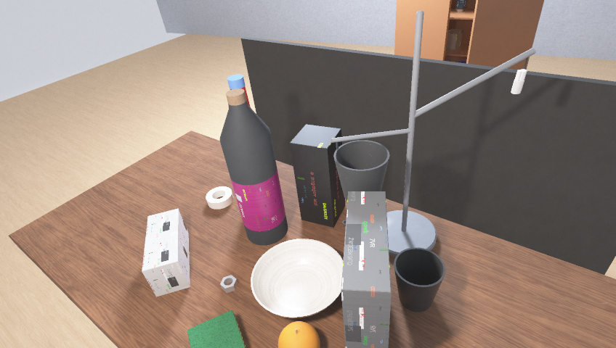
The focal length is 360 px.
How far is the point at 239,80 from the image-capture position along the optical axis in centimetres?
66.0

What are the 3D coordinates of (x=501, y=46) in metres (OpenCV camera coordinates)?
(0.946, -0.623, 1.783)

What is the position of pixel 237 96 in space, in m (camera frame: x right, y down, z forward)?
(-0.112, -0.122, 0.576)

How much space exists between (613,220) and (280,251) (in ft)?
2.523

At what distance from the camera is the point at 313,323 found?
0.586m

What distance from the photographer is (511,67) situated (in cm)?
186.2

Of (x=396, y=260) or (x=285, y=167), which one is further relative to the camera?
(x=285, y=167)

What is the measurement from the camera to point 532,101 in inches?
31.76

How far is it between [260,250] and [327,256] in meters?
0.146

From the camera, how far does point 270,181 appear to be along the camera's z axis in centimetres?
65.8

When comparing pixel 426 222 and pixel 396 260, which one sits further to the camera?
pixel 426 222

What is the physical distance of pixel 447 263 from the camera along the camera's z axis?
654 mm

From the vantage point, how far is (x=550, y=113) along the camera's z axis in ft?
2.613

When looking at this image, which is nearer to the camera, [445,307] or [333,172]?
[445,307]

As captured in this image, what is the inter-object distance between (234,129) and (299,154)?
0.450ft

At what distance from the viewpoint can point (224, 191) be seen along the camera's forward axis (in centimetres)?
86.3

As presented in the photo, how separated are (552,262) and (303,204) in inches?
18.06
